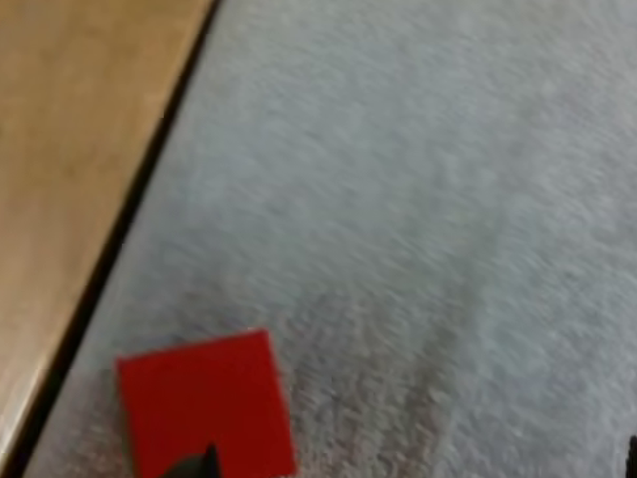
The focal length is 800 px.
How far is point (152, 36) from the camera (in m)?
0.250
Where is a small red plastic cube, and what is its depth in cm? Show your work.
Location: (194, 396)
Opposite edges: (130, 434), (283, 402)
Size in the image = sqrt((283 - 130)^2 + (434 - 402)^2) = 156 px
Actual size: about 3.1 cm
Depth = focal length * actual size / size in the image = 800 * 3.1 / 156 = 15.9 cm
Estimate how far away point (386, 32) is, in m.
0.274
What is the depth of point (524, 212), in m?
0.279
